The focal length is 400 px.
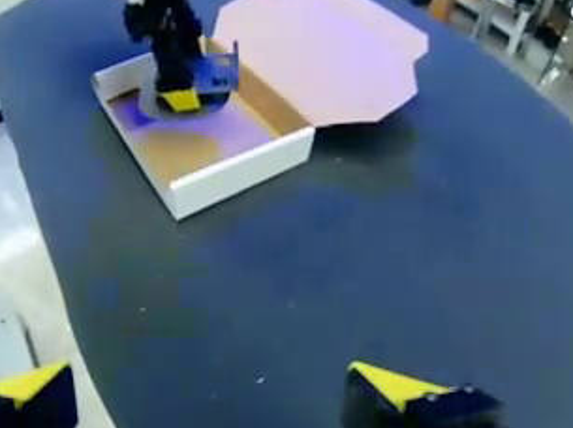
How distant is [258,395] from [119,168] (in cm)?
24.6

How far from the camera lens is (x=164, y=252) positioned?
1.007 ft

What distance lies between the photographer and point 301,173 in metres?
0.370

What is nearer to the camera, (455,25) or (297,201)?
(297,201)

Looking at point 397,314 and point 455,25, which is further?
point 455,25

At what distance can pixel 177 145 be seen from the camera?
37.4 cm

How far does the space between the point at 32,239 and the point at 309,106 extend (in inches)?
45.40

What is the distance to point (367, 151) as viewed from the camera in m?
0.397

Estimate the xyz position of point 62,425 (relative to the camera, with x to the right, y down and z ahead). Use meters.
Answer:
(-0.058, 0.059, 0.083)

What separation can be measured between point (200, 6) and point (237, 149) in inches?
13.48

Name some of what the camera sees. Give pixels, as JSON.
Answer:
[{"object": "box", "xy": [207, 160]}]

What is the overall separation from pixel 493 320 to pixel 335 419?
0.164 metres

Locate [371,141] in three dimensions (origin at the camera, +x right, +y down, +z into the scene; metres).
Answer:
(0.091, -0.075, 0.406)

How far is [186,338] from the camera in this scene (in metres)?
0.269

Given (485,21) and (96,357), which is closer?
(96,357)

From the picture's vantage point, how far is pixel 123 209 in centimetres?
32.7

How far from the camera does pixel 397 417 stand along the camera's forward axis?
0.264 feet

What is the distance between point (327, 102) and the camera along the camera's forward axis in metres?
0.359
